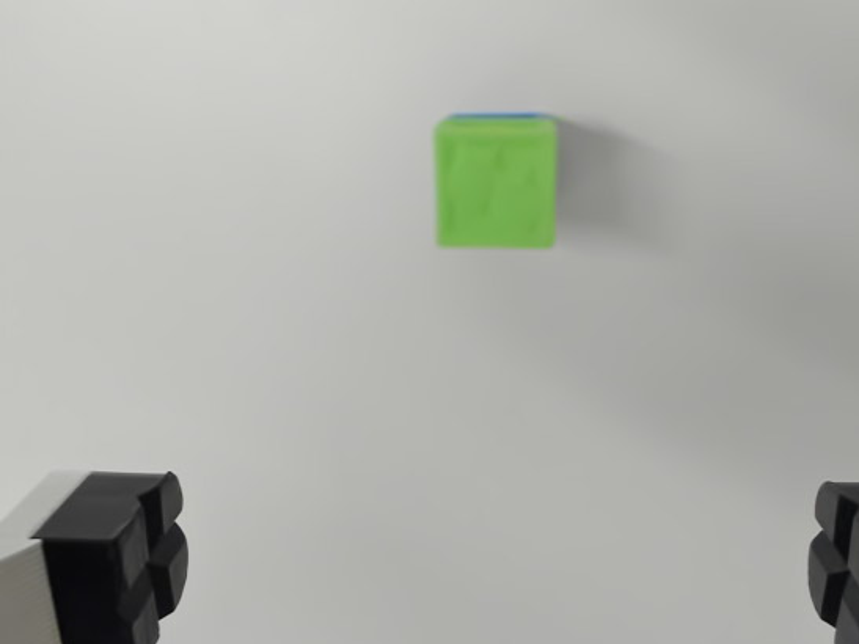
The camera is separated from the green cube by 13.9 inches.
